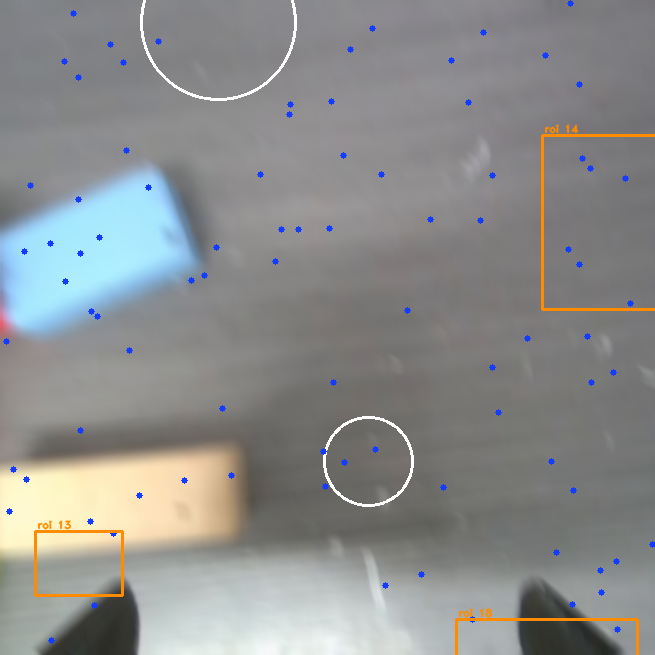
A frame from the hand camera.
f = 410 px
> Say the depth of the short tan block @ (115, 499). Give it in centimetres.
The camera is 12.3 cm from the short tan block @ (115, 499).
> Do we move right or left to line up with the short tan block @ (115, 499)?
It's left for the short tan block @ (115, 499).
